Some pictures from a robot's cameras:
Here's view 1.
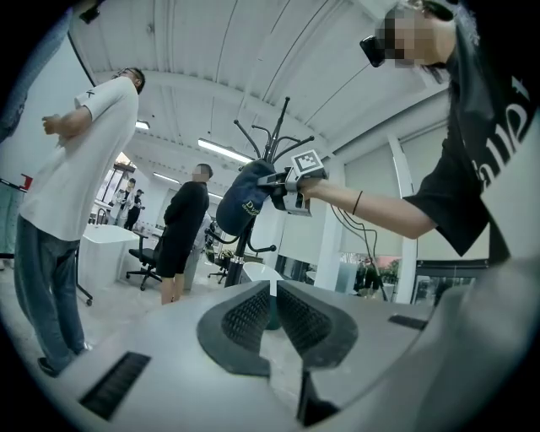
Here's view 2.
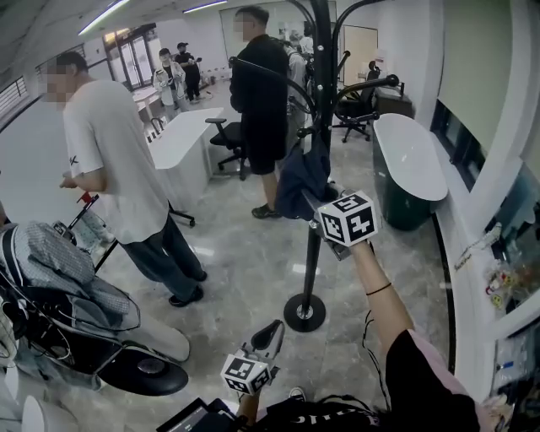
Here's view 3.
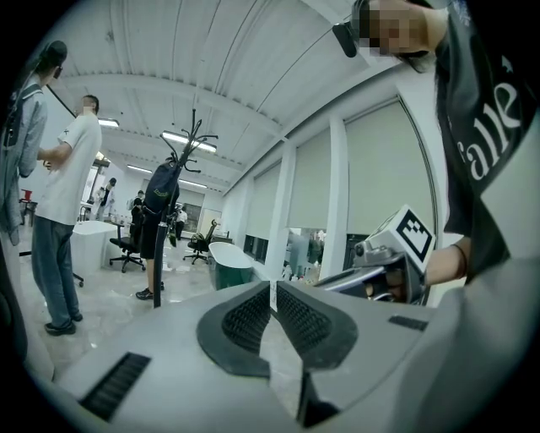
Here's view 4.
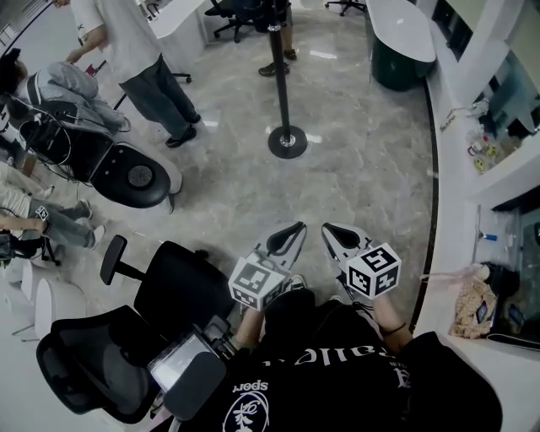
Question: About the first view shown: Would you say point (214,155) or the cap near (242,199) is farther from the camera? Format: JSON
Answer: {"answer": "point (214,155)"}

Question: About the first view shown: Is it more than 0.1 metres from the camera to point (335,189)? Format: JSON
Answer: {"answer": true}

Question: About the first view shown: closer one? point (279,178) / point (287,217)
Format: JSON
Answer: {"answer": "point (279,178)"}

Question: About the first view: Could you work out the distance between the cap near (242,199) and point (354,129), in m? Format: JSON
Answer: {"answer_m": 2.05}

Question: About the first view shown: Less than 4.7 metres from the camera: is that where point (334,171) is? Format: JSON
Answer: {"answer": true}

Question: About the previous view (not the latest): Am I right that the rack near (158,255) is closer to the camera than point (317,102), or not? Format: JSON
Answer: {"answer": true}

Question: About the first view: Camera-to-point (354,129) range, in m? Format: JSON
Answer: {"answer_m": 1.43}

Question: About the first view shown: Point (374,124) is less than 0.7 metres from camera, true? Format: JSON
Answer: {"answer": false}

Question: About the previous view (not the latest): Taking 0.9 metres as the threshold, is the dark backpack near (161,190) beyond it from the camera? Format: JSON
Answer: {"answer": false}

